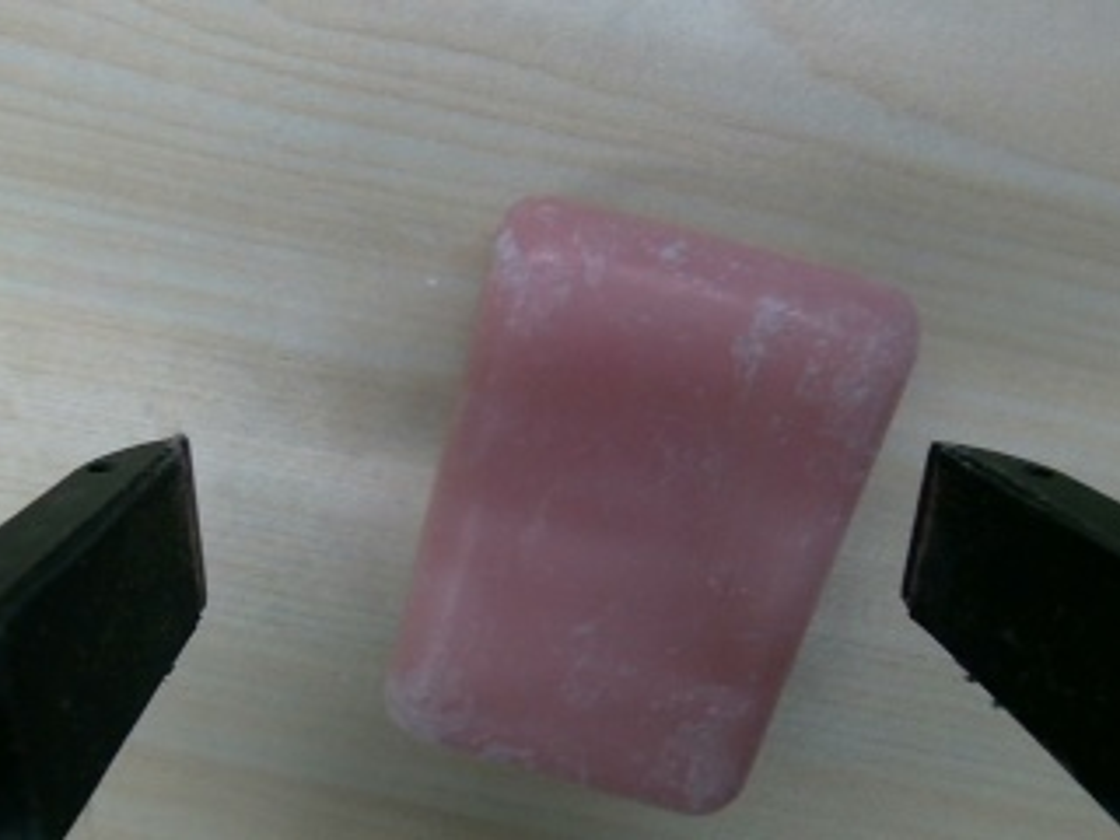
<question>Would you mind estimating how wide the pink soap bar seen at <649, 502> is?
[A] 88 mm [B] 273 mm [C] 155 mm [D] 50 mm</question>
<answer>[D] 50 mm</answer>
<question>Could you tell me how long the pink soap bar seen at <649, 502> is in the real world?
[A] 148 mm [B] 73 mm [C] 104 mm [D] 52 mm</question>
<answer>[B] 73 mm</answer>
